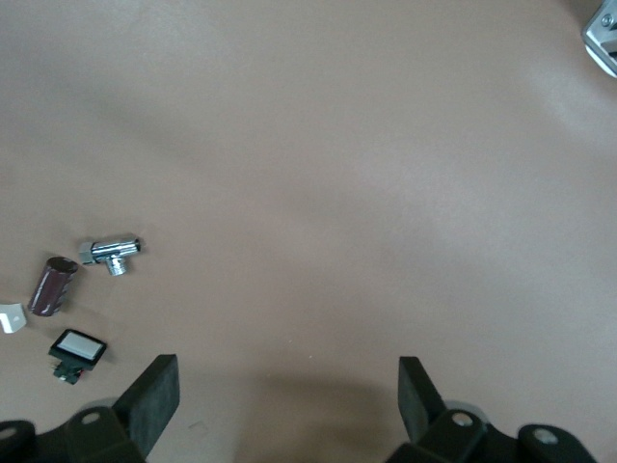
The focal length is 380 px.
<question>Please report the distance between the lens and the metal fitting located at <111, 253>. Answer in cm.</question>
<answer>Maybe 39.4 cm.</answer>
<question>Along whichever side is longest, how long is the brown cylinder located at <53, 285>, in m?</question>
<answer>Probably 0.067 m.</answer>
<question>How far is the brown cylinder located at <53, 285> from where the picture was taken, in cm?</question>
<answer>That's 39.2 cm.</answer>
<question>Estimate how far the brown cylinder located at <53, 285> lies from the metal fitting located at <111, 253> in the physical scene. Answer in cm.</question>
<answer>Around 7.0 cm, point to point.</answer>
